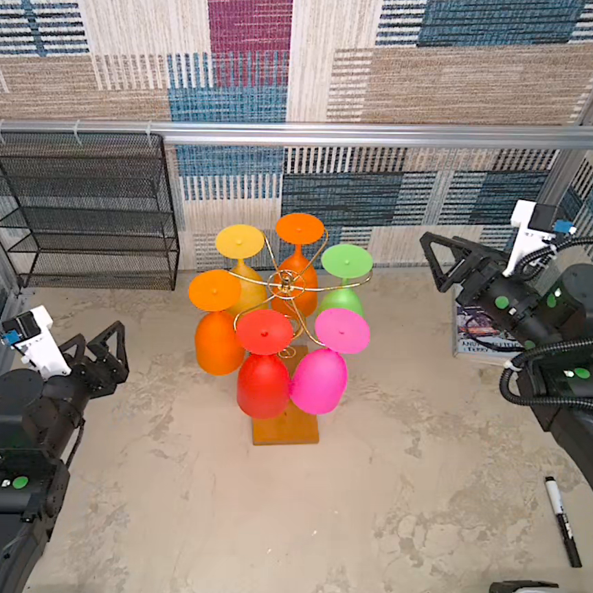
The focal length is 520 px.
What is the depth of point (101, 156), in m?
1.02
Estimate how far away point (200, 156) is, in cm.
103.8
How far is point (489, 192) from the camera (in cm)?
112.2
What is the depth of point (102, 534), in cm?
86.3
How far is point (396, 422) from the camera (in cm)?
98.9
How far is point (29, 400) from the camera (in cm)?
54.0
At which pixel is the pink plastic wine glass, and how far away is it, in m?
(318, 388), 0.784 m
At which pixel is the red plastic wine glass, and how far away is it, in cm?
(263, 385), 75.8 cm
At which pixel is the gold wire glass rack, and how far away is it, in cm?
(287, 428), 96.1 cm
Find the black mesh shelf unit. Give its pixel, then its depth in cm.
(66, 210), 112.6 cm
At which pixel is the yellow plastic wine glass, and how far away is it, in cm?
(240, 242), 80.6 cm
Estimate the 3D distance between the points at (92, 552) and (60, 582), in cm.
6.0
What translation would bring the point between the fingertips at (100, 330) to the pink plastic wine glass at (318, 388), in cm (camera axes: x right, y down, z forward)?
31.6, 8.7, 4.1
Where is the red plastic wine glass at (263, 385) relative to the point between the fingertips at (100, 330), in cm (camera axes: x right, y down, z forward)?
23.3, 7.9, 1.5
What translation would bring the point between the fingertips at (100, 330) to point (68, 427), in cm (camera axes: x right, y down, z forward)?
-0.7, 11.5, -11.6
